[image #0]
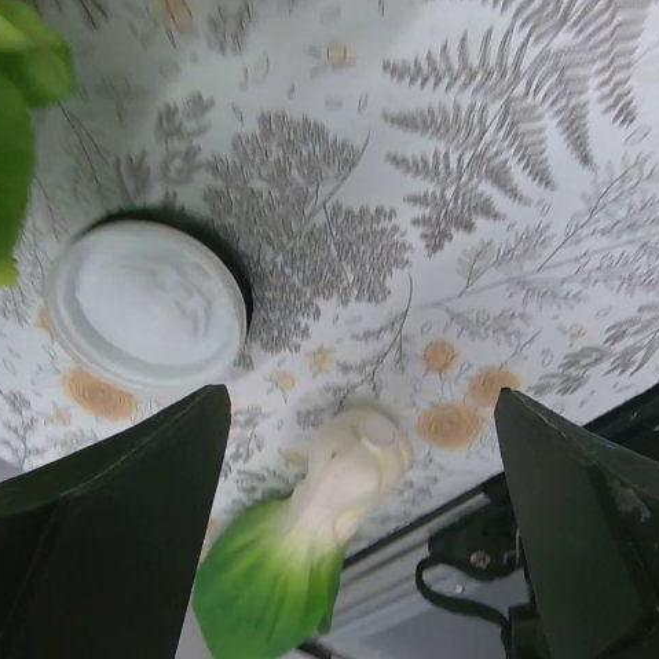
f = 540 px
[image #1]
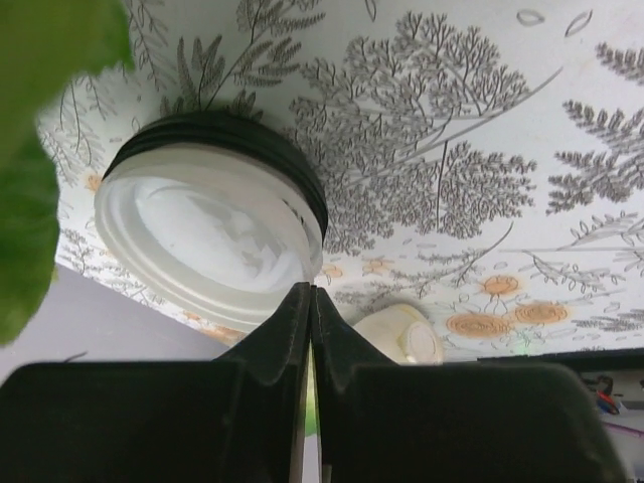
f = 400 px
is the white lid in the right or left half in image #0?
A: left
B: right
A
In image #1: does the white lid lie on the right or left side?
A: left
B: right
A
